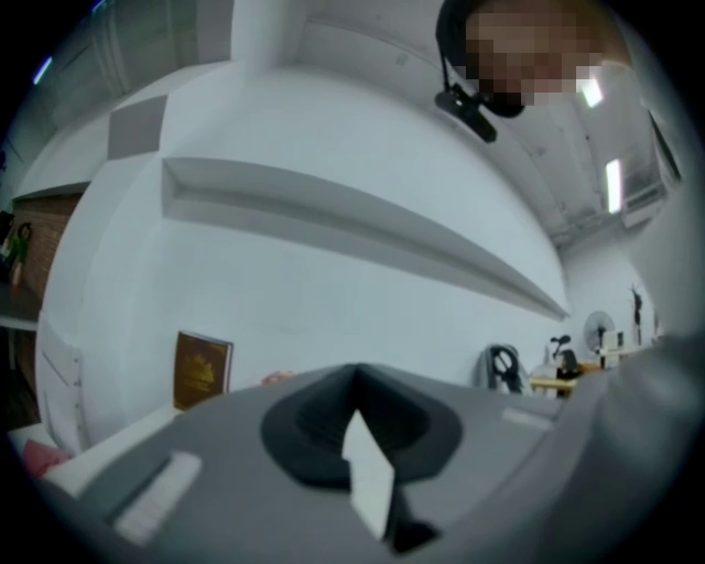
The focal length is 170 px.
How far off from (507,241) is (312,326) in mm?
1202

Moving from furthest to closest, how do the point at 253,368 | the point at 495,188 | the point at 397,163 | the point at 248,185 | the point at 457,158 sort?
the point at 495,188, the point at 457,158, the point at 397,163, the point at 248,185, the point at 253,368

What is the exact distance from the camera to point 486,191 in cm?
92.6

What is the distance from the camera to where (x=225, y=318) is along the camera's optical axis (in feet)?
1.346

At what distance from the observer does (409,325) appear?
60.3 centimetres

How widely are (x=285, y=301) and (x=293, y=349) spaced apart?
148 millimetres

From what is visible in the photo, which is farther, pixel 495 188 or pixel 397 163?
pixel 495 188

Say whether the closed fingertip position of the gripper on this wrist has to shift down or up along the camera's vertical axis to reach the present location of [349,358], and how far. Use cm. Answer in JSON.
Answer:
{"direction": "down", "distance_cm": 19.3}

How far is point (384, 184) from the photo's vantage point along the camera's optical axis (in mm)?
529

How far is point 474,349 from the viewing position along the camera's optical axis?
0.696 m

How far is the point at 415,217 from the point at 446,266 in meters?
0.346

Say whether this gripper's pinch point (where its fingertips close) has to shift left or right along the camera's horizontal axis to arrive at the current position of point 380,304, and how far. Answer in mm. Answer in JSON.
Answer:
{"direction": "right", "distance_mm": 86}

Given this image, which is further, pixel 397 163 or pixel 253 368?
pixel 397 163

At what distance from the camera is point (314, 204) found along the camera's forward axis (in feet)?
1.839

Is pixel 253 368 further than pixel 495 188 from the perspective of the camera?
No

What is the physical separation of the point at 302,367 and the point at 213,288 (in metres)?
0.365

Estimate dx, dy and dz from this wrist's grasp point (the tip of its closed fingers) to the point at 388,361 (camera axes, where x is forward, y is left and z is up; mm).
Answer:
(428, -110, -227)

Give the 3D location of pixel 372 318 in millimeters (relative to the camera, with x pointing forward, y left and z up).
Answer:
(562, -64, -130)

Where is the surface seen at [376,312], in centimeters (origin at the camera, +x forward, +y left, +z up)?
(57.3, -7.6, -10.9)

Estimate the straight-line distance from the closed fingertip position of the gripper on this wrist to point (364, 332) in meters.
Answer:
0.446

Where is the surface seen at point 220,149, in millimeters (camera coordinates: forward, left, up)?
(362, 431, 428)

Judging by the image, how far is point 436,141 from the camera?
881 millimetres

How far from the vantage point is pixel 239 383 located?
375mm

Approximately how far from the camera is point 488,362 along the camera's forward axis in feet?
2.025

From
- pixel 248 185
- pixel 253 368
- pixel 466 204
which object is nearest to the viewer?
pixel 253 368

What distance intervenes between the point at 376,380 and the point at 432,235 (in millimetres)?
688

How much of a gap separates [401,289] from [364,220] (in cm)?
30.5
